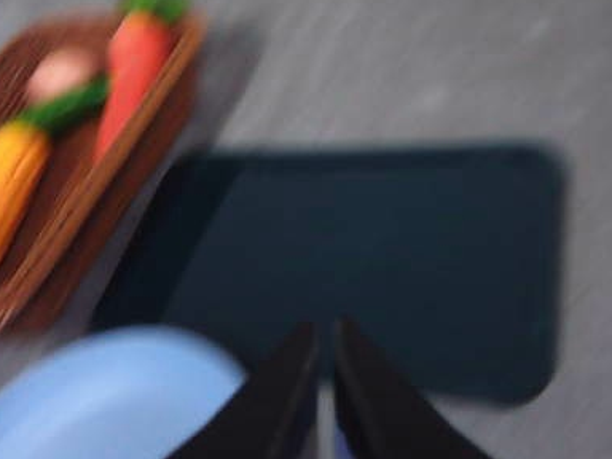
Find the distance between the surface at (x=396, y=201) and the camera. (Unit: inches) 16.6 inches
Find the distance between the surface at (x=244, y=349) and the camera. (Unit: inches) 15.6 inches
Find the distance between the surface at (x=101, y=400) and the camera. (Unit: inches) 15.8 inches
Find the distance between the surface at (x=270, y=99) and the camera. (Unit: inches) 20.7 inches
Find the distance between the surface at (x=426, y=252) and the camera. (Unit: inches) 15.5 inches
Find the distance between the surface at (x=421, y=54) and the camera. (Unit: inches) 19.7 inches
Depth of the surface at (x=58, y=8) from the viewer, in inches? 29.3 inches
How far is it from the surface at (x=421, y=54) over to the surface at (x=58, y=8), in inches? 17.1 inches
